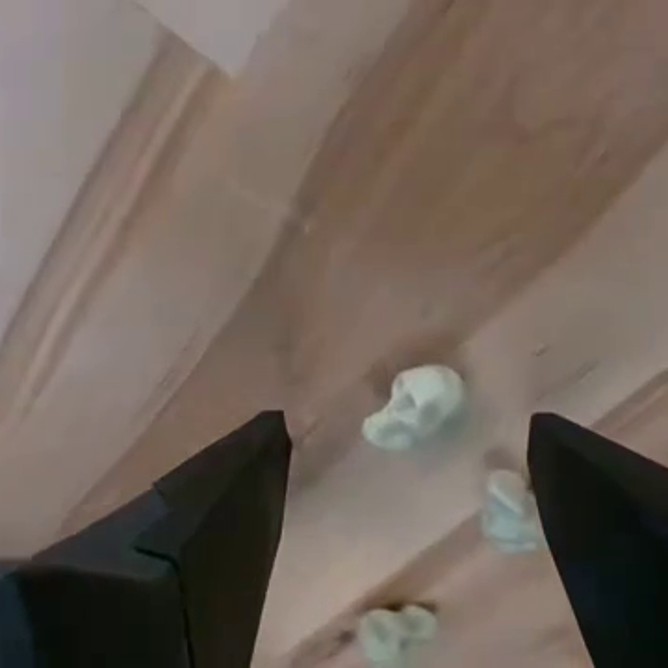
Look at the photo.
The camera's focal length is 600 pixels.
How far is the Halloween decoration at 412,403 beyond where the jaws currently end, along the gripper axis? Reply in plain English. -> The gripper's remaining advance to be level with the Halloween decoration at 412,403 is 0.011 m.
